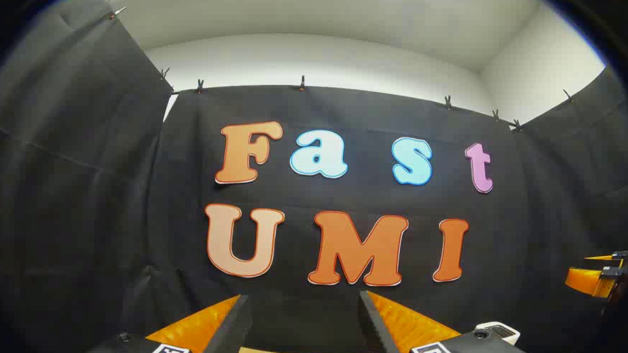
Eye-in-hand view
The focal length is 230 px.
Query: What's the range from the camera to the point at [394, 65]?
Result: 2.163 m
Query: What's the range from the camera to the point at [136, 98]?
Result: 0.684 m
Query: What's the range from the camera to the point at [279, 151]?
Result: 0.883 m
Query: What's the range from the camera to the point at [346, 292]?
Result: 0.736 m
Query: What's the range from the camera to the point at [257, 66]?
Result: 2.051 m
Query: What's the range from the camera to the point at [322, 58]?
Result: 2.121 m
